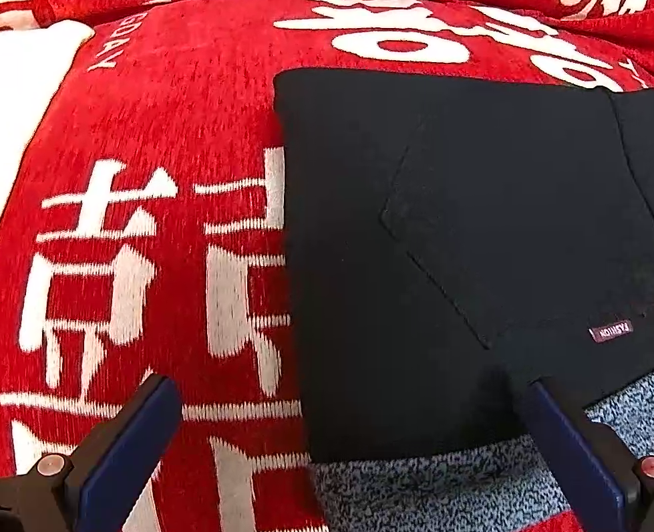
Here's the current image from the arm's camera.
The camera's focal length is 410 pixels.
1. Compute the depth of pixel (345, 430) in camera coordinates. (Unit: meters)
Measured from the camera, pixel (345, 430) is 0.121 meters away.
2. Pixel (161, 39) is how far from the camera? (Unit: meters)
In camera coordinates, pixel (161, 39) has a depth of 0.314 meters.
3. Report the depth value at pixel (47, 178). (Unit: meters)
The distance from the camera to pixel (47, 178) is 0.218 meters.
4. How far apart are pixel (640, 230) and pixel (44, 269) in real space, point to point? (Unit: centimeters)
Measured point to point, pixel (640, 230) and pixel (44, 269) are 29.6 centimeters apart.
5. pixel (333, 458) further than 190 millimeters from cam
No
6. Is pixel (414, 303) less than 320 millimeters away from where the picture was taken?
Yes
